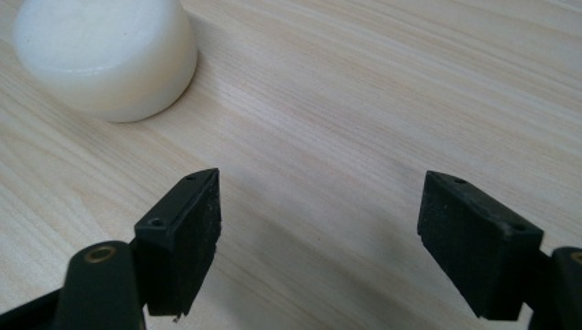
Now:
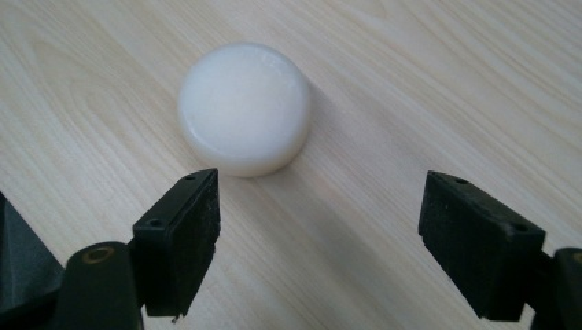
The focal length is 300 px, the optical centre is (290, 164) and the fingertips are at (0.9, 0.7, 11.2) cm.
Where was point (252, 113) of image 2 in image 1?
[101, 20]
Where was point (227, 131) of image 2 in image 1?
[72, 44]
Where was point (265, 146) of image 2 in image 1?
[121, 50]
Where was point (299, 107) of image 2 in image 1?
[161, 6]
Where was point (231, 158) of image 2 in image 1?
[81, 75]
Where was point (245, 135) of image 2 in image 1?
[94, 44]
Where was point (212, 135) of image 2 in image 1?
[53, 55]
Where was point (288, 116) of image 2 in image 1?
[147, 15]
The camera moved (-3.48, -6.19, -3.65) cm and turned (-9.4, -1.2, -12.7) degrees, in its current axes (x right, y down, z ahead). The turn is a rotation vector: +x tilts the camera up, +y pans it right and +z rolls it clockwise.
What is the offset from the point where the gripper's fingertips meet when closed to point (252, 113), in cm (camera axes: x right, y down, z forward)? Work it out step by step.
Same point in image 1: (101, 20)
Lens distortion: small
Corrected for the turn = (101, 20) rotated by (9.4, 1.2, 12.7) degrees = (134, -87)
Shift in y = -87 − 113 = -200 px
Pixels from centre = -87 − 164 = -251 px
Depth = (focal length × move down − pixels from centre × move ahead) / shift = (300 × (-6.19) − (-251) × (-3.65)) / (-200) = (-1857 − 916.15) / (-200) = -2773.15 / (-200) = 13.9 cm
Right of the camera = (x − centre x) × depth / focal length = (252 − 290) × 13.9 / 300 = -1.8 cm
Down from the camera = (y − centre y) × depth / focal length = (113 − 164) × 13.9 / 300 = -2.4 cm
Offset = (right, down, depth) − fingertips = (-1.8, -2.4, 13.9) − (0.9, 0.7, 11.2) = (-2.7, -3.1, 2.7) cm
Between the fingers? no
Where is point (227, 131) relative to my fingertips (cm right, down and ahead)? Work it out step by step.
Same point in image 1: (72, 44)
Lens distortion: small
Corrected for the turn = (72, 44) rotated by (9.4, 1.2, 12.7) degrees = (100, -65)
Shift in y = -65 − 131 = -196 px
Pixels from centre = -65 − 164 = -229 px
Depth = (focal length × move down − pixels from centre × move ahead) / shift = (300 × (-6.19) − (-229) × (-3.65)) / (-196) = (-1857 − 835.85) / (-196) = -2692.85 / (-196) = 13.7 cm
Right of the camera = (x − centre x) × depth / focal length = (227 − 290) × 13.7 / 300 = -2.9 cm
Down from the camera = (y − centre y) × depth / focal length = (131 − 164) × 13.7 / 300 = -1.5 cm
Offset = (right, down, depth) − fingertips = (-2.9, -1.5, 13.7) − (0.9, 0.7, 11.2) = (-3.8, -2.2, 2.5) cm
Between the fingers? no
